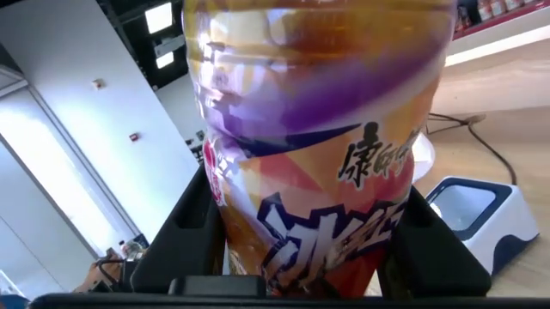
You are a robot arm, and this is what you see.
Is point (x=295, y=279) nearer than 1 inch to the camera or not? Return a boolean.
False
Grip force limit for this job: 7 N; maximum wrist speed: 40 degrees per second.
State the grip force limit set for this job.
The grip force limit is 7 N.
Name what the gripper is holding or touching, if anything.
a colorful bottle with Chinese lettering
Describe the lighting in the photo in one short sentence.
The scene is brightly lit, with some washed-out white areas.
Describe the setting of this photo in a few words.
indoor checkout counter, apparently in a store
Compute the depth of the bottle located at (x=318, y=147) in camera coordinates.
It's 2.4 inches away.
